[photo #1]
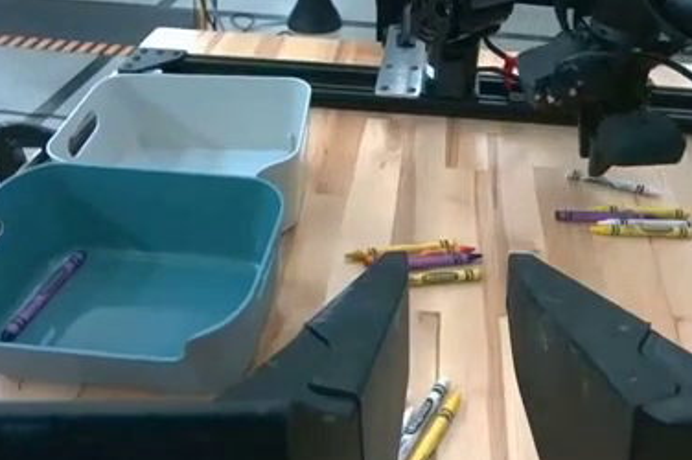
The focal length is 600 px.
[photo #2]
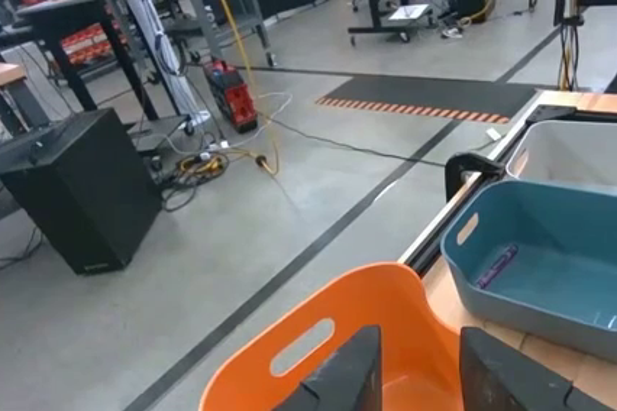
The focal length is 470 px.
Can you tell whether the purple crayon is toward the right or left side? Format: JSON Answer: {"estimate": "right"}
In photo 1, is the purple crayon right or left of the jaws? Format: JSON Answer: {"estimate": "left"}
